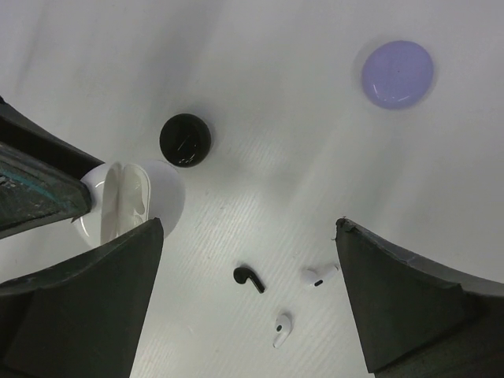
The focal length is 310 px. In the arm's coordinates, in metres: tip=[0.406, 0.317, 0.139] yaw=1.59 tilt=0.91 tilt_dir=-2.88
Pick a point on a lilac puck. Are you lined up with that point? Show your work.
Lilac puck: pixel (398, 71)
Where the gripper would land if it went straight down: (290, 207)
Error right in the picture ≈ 0.082 m
Error up in the picture ≈ 0.100 m
Picture right, in the arm's axes = (cos(yaw), sin(yaw)) = (cos(1.59), sin(1.59)) = (-0.019, 1.000)
Picture up, in the arm's axes = (-sin(yaw), cos(yaw)) = (-1.000, -0.019)
Move = error right × picture right + error up × picture up = 0.082 × (-0.019, 1.000) + 0.100 × (-1.000, -0.019) = (-0.102, 0.080) m
Target = tip + move = (0.406, 0.317) + (-0.102, 0.080) = (0.304, 0.397) m
Distance to move = √((-0.102)² + 0.080²) = 0.130 m
Lined up (within 0.02 m)? 0.130 ≥ 0.02, so no
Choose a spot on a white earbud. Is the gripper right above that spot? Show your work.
White earbud: pixel (284, 324)
Where the gripper would land if it went straight down: (290, 207)
Error right in the picture ≈ -0.006 m
Error up in the picture ≈ -0.105 m
Picture right, in the arm's axes = (cos(yaw), sin(yaw)) = (cos(1.59), sin(1.59)) = (-0.019, 1.000)
Picture up, in the arm's axes = (-sin(yaw), cos(yaw)) = (-1.000, -0.019)
Move = error right × picture right + error up × picture up = -0.006 × (-0.019, 1.000) + (-0.105) × (-1.000, -0.019) = (0.105, -0.004) m
Target = tip + move = (0.406, 0.317) + (0.105, -0.004) = (0.511, 0.313) m
Distance to move = √(0.105² + (-0.004)²) = 0.105 m
Lined up (within 0.02 m)? 0.105 ≥ 0.02, so no
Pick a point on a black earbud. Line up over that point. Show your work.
Black earbud: pixel (242, 273)
Where the gripper would land if it went straight down: (290, 207)
Error right in the picture ≈ -0.043 m
Error up in the picture ≈ -0.060 m
Picture right, in the arm's axes = (cos(yaw), sin(yaw)) = (cos(1.59), sin(1.59)) = (-0.019, 1.000)
Picture up, in the arm's axes = (-sin(yaw), cos(yaw)) = (-1.000, -0.019)
Move = error right × picture right + error up × picture up = -0.043 × (-0.019, 1.000) + (-0.060) × (-1.000, -0.019) = (0.061, -0.042) m
Target = tip + move = (0.406, 0.317) + (0.061, -0.042) = (0.467, 0.275) m
Distance to move = √(0.061² + (-0.042)²) = 0.074 m
Already lined up (within 0.02 m)? 0.074 ≥ 0.02, so no
